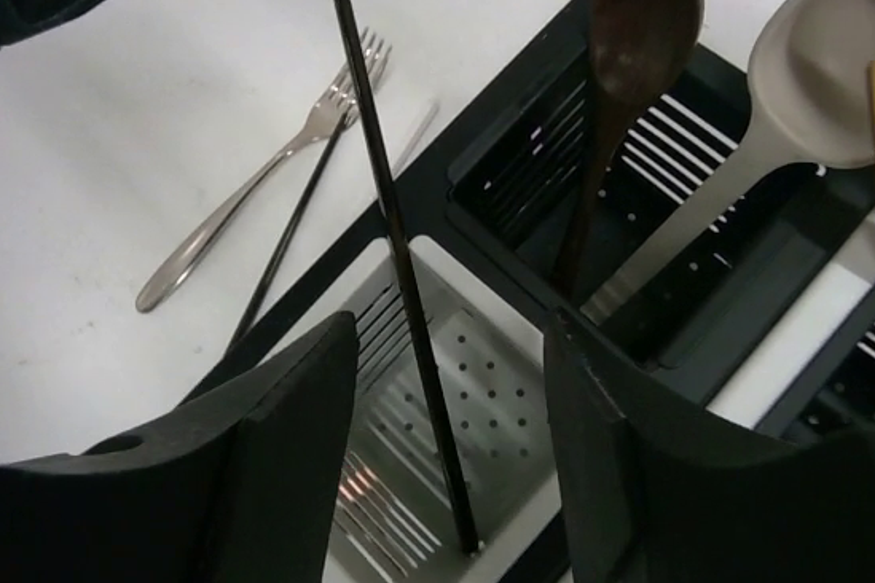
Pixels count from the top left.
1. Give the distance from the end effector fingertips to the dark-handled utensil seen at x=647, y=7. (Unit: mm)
about 100 mm
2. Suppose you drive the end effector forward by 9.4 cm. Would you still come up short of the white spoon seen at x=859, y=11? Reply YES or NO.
NO
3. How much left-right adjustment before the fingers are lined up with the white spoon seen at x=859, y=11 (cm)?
right: 9.5 cm
